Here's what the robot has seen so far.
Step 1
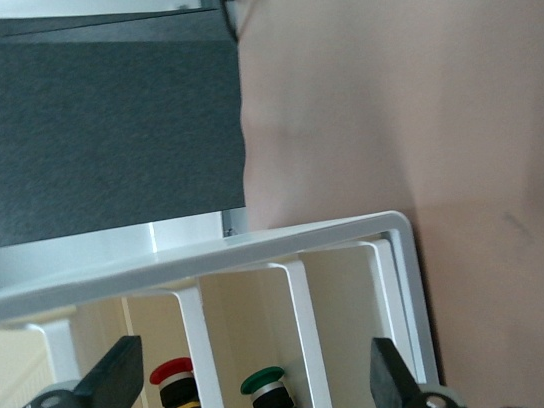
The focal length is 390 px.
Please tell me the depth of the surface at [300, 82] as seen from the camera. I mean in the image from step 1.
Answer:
About 0.412 metres.
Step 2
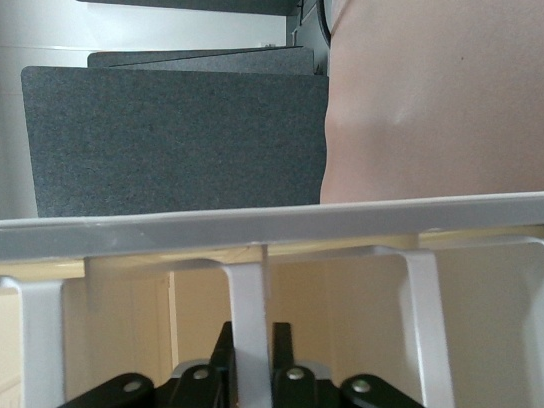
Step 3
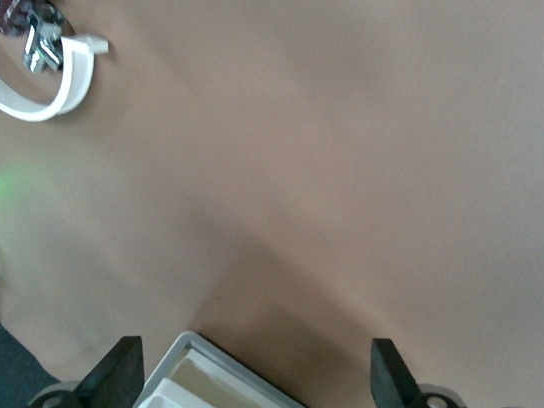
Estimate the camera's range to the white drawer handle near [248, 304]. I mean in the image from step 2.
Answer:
About 0.142 metres.
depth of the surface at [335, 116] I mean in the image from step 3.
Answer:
About 0.281 metres.
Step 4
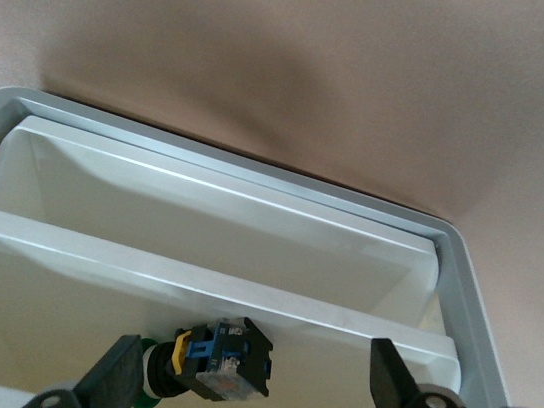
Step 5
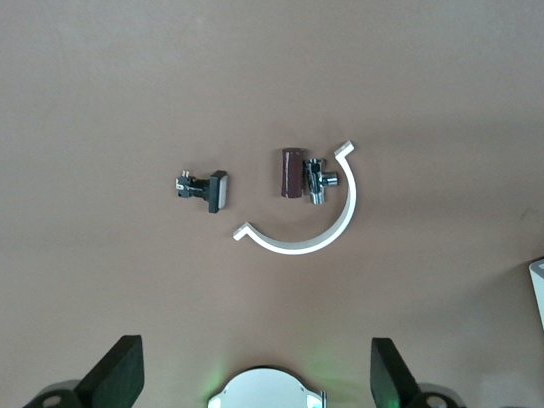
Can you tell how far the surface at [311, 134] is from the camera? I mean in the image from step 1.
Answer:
About 0.404 metres.
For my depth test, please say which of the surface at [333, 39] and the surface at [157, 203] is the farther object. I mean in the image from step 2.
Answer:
The surface at [157, 203].
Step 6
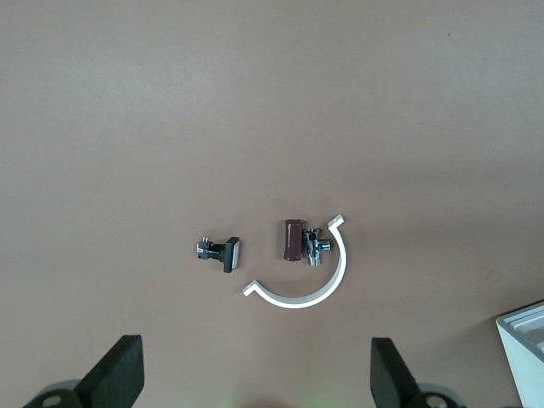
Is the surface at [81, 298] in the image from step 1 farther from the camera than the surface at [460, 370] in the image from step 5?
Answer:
No.
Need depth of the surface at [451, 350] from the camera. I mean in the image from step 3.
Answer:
About 0.342 metres.
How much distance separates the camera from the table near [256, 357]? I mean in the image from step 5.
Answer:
About 0.617 metres.
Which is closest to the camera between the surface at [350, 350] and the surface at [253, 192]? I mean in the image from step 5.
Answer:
The surface at [253, 192].
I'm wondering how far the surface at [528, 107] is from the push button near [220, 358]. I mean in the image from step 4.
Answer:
About 0.195 metres.
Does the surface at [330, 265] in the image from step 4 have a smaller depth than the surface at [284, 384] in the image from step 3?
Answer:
Yes.
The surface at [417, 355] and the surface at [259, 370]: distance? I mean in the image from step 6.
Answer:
About 0.277 metres.
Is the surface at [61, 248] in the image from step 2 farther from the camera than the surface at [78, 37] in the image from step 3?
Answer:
No.
